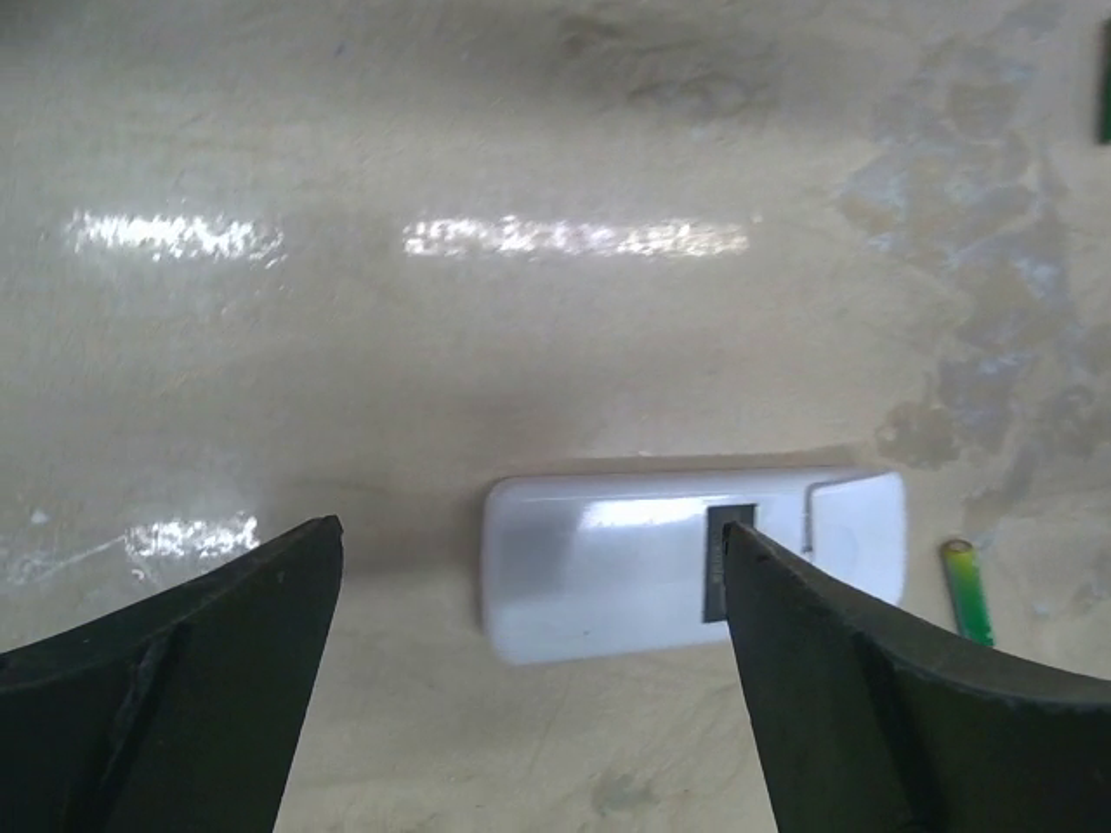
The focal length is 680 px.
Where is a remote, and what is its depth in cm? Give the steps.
Location: (643, 563)
Edges: (691, 473), (696, 644)
Apparent size = √((696 − 691)² + (644 − 473)²) = 171 px
Real size ≈ 5.3 cm
Distance = focal length × real size ÷ apparent size = 680 × 5.3 ÷ 171 = 21.1 cm
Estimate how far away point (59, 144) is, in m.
0.162
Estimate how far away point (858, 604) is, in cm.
9.6
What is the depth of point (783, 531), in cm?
21.0
